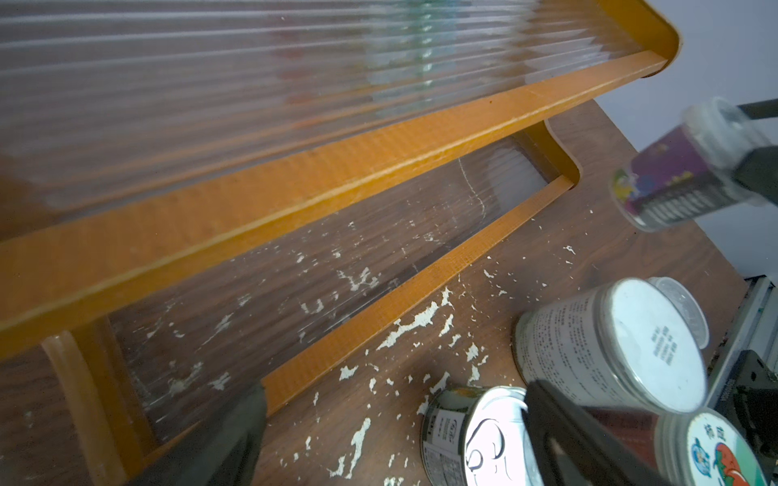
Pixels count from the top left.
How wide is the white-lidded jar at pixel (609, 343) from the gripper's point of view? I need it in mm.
I'd put it at 84 millimetres.
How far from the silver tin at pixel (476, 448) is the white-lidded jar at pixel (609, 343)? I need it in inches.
Roughly 4.3 inches.
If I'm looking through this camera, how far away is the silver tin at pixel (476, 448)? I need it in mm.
Roughly 159 millimetres.
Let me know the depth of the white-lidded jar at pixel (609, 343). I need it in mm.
Close to 183 millimetres.
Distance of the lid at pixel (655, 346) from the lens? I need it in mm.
The camera is 185 millimetres from the lid at pixel (655, 346).
